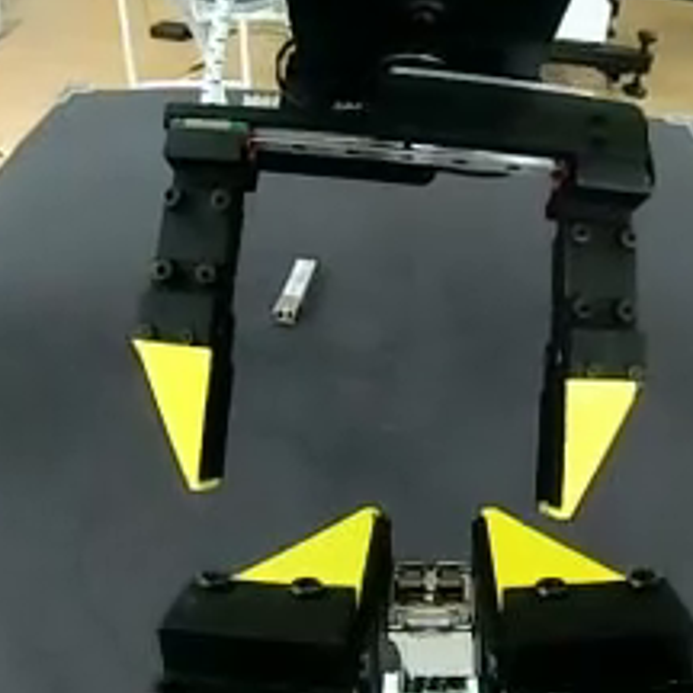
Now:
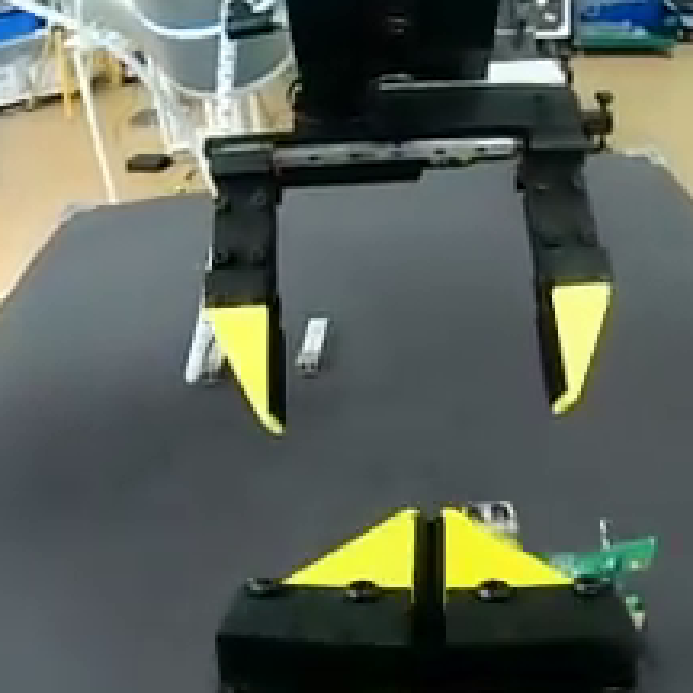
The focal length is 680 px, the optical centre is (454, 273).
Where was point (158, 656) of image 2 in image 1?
[92, 625]
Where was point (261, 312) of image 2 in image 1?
[202, 352]
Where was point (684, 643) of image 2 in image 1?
out of view
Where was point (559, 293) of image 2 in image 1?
[576, 386]
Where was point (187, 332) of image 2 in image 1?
hidden
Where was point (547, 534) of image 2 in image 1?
hidden
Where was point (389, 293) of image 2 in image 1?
[390, 242]
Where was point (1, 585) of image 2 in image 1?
out of view
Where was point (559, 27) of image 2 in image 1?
out of view
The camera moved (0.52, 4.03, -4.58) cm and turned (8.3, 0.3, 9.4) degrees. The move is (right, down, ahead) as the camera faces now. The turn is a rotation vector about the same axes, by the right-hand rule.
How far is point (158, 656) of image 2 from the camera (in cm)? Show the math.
Match in image 1: (92, 625)
Lens distortion: too large to triangulate
Estimated depth ≈ 27.8 cm
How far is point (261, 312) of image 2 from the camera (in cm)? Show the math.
Match in image 1: (202, 352)
Lens distortion: too large to triangulate
Estimated depth ≈ 20.1 cm
